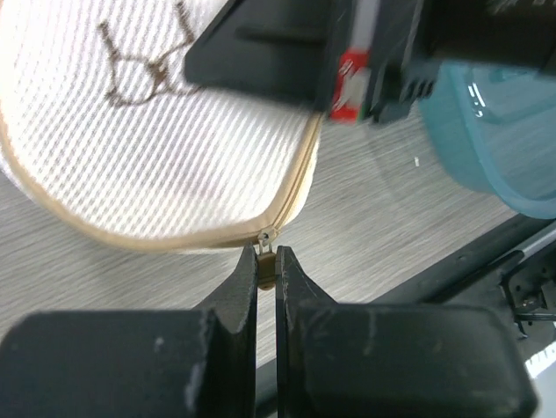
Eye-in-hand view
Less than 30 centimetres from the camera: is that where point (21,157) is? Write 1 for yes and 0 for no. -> 1
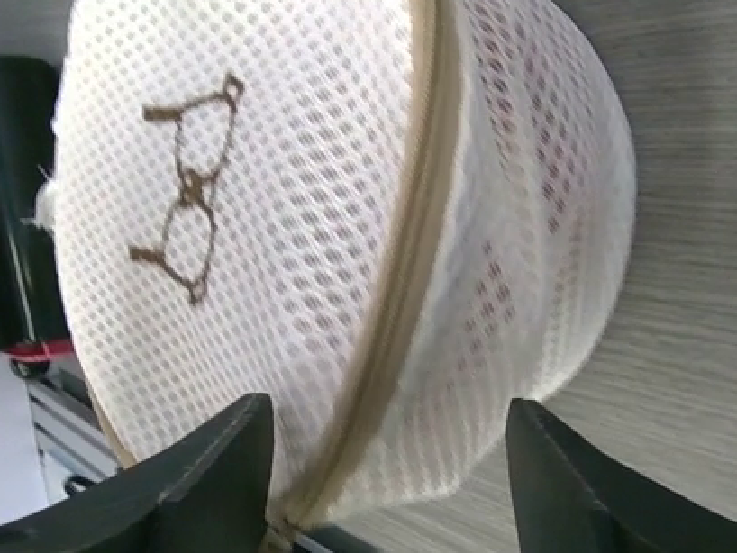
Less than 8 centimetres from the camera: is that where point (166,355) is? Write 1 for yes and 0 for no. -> 0
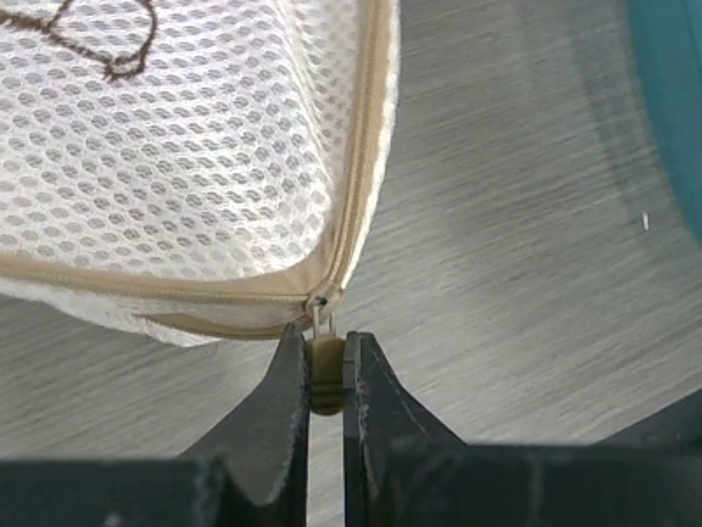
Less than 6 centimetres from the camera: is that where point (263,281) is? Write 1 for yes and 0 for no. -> 0
